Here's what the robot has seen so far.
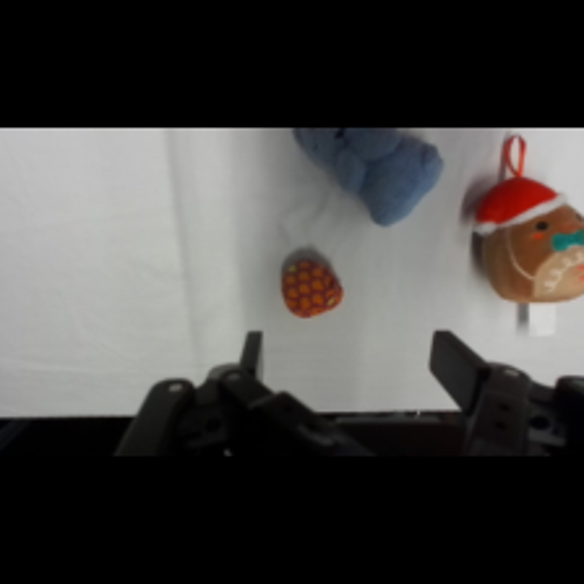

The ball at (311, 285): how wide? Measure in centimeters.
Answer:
6.3
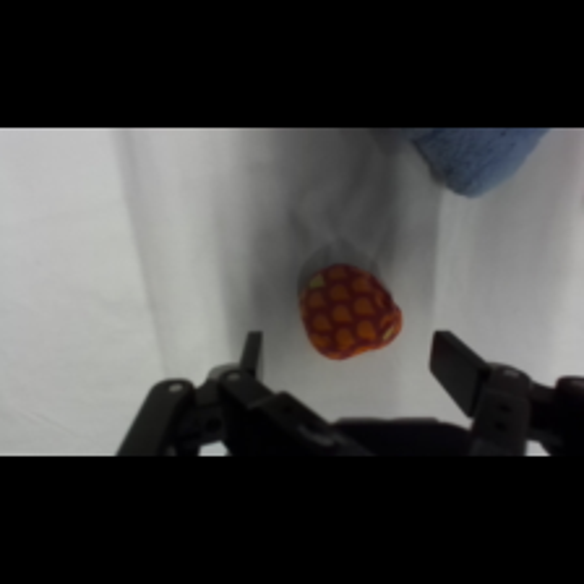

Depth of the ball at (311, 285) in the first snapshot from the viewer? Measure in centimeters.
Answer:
34.0
